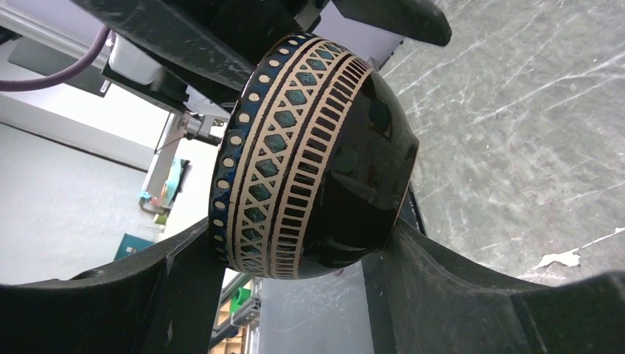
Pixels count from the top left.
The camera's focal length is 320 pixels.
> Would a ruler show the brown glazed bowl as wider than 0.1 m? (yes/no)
No.
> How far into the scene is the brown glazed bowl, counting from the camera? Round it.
About 0.10 m.
